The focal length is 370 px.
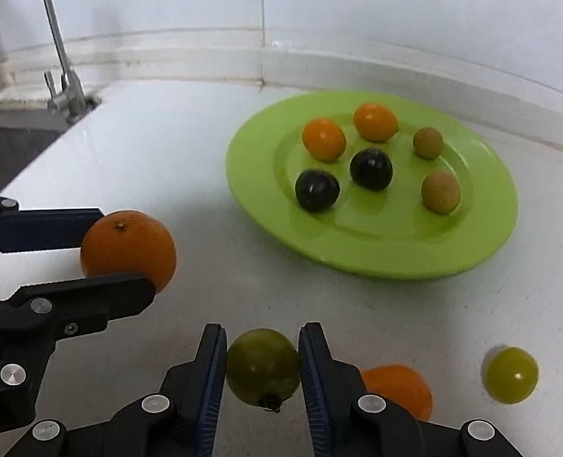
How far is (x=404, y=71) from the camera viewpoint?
34.2cm

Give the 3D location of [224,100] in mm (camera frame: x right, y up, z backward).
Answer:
(-60, 136, -373)

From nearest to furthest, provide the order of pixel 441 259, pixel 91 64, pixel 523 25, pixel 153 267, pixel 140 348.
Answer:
pixel 153 267 < pixel 140 348 < pixel 441 259 < pixel 523 25 < pixel 91 64

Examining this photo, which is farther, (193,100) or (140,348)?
(193,100)

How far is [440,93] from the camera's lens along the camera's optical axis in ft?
1.126

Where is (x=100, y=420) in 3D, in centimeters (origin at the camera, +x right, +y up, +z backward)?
(-8.8, -9.4, -14.7)

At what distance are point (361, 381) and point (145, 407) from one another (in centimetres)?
5.4

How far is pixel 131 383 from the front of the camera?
0.536 ft

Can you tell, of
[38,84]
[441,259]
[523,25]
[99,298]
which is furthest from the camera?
[38,84]

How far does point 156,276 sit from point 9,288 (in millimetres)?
151

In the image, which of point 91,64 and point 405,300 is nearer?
point 405,300

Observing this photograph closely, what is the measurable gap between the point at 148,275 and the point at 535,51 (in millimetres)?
401

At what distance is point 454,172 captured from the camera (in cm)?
27.2

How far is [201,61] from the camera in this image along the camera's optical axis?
400 millimetres

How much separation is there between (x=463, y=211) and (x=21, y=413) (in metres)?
0.264

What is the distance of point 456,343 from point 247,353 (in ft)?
0.414

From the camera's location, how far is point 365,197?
0.254 metres

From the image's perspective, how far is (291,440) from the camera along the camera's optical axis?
146 mm

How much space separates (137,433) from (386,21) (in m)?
0.386

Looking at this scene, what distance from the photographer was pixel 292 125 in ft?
0.996

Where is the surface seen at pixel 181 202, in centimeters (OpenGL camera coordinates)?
(-7.2, 1.9, -25.8)

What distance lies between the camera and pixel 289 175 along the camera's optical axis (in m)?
0.269

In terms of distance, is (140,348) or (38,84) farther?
(38,84)
